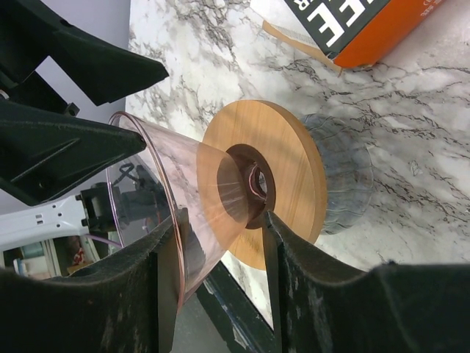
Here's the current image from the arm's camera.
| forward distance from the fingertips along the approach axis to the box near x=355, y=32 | 0.11 m |
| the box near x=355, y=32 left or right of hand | right |
